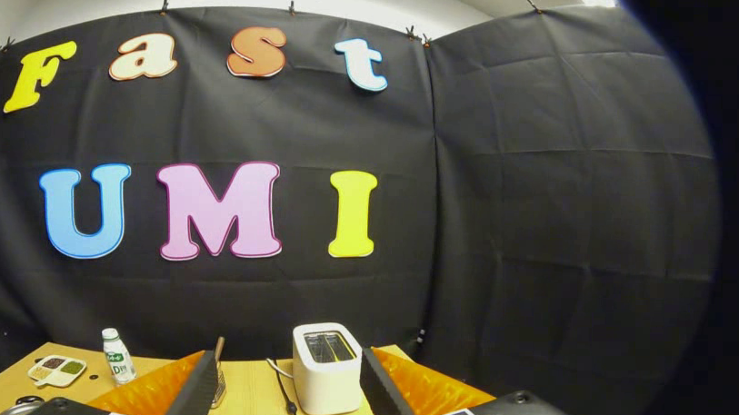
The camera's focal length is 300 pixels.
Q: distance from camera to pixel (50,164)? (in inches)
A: Approximately 18.5 inches.
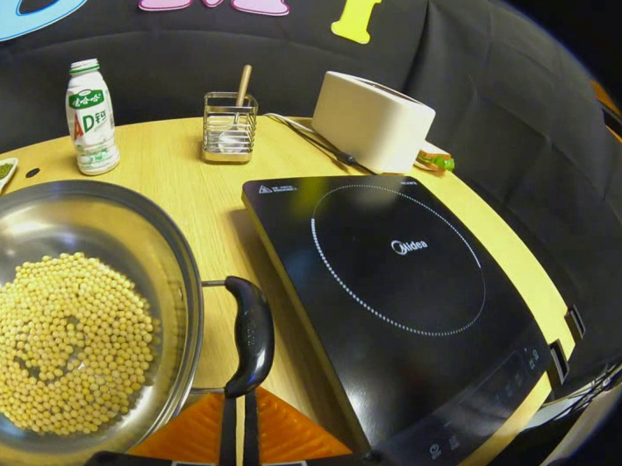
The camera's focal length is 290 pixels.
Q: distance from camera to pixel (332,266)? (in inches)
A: Approximately 8.8 inches.
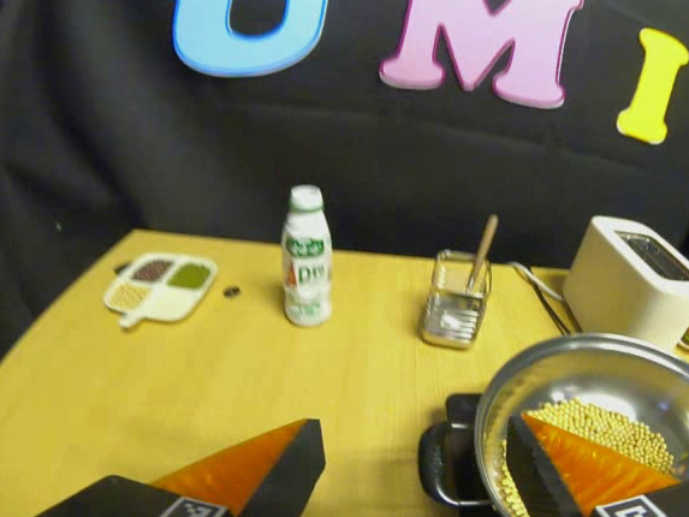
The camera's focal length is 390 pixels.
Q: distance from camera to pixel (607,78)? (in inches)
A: Approximately 21.5 inches.
